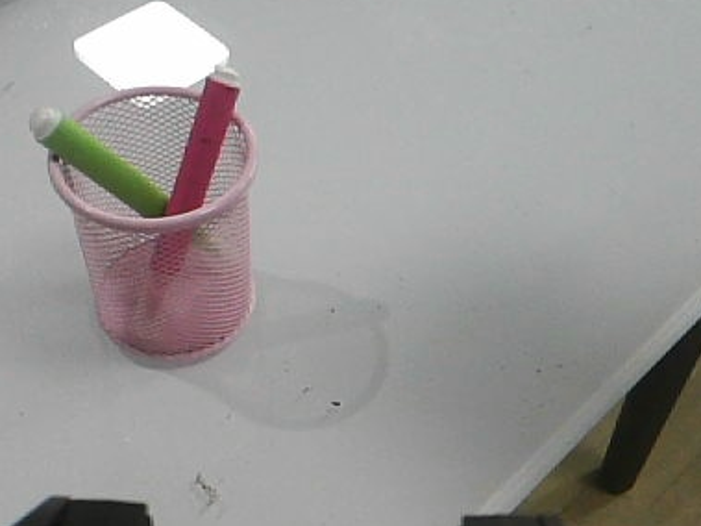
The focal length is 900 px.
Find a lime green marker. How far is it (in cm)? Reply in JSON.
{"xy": [54, 132], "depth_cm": 37.1}
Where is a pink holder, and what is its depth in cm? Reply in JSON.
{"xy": [169, 276], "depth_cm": 39.8}
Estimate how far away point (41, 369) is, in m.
0.440
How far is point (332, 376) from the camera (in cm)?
44.1
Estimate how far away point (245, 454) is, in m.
0.415
